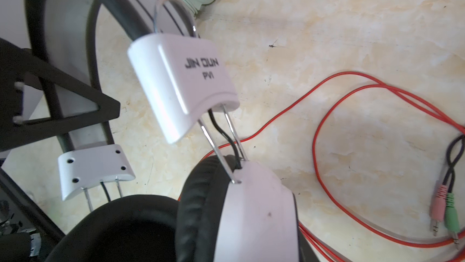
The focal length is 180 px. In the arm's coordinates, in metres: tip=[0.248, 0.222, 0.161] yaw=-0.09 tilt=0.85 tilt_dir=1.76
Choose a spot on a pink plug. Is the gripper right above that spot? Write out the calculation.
Pink plug: pixel (440, 199)
Going straight down, the gripper lands at: (250, 238)
Offset right in the picture ≈ 0.157 m
Offset up in the picture ≈ 0.017 m
Picture right, in the arm's axes = (cos(yaw), sin(yaw)) = (cos(-0.09), sin(-0.09)) = (0.996, -0.090)
Picture up, in the arm's axes = (-sin(yaw), cos(yaw)) = (0.090, 0.996)
Move = offset right × picture right + offset up × picture up = 0.157 × (0.996, -0.090) + 0.017 × (0.090, 0.996) = (0.158, 0.003) m
New position = tip + move = (0.248, 0.222) + (0.158, 0.003) = (0.406, 0.225) m
Distance to move = √(0.158² + 0.003²) = 0.158 m
Lined up (within 0.02 m)? 0.158 ≥ 0.02, so no
